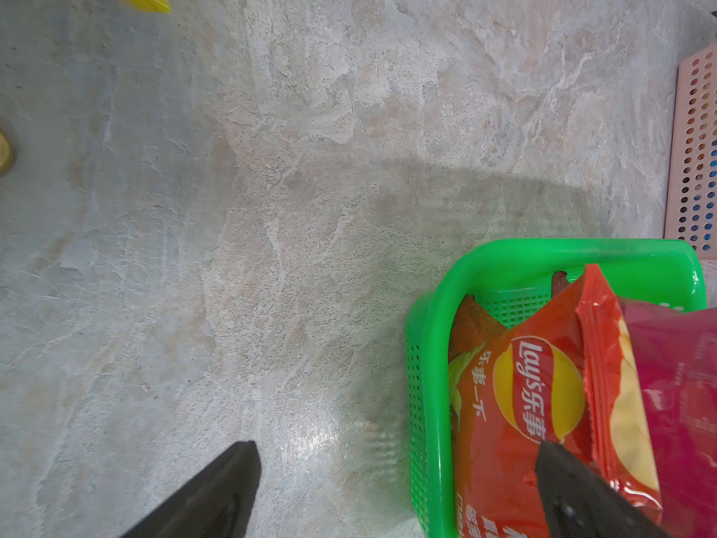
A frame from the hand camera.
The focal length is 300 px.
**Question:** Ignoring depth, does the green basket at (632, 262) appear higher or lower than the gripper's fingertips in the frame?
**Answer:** higher

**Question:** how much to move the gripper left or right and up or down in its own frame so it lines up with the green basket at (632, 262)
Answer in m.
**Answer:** right 0.215 metres, down 0.021 metres

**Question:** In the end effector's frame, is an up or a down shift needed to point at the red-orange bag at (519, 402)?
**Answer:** down

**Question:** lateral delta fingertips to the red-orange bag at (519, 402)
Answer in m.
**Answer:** right 0.056 metres

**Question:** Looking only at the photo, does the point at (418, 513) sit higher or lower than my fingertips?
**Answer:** lower

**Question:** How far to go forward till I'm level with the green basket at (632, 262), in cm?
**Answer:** approximately 19.0 centimetres

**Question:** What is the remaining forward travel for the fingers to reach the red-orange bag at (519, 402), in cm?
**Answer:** approximately 3.8 centimetres

